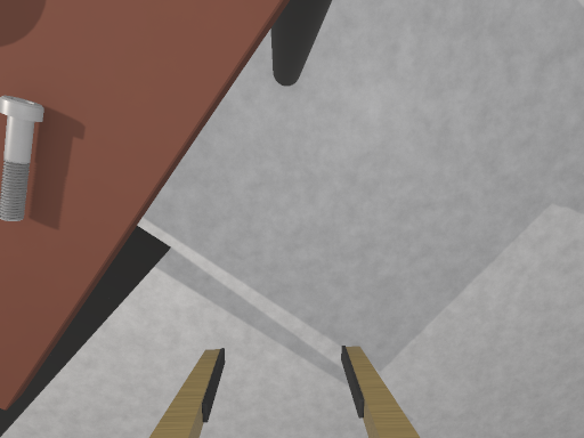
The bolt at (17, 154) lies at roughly 28.5 centimetres from the camera.
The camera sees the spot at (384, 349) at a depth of 129.8 centimetres.
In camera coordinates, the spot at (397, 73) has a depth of 98.1 centimetres.
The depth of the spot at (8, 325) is 36.3 centimetres.
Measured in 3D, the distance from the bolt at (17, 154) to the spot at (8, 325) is 22.4 centimetres.
